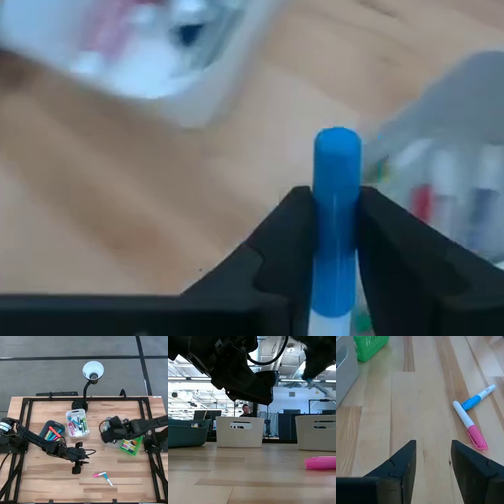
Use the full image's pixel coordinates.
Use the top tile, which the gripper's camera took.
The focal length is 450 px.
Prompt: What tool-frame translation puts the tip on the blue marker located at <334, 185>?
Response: left: 0.2 cm, up: 1.0 cm and back: 1.2 cm

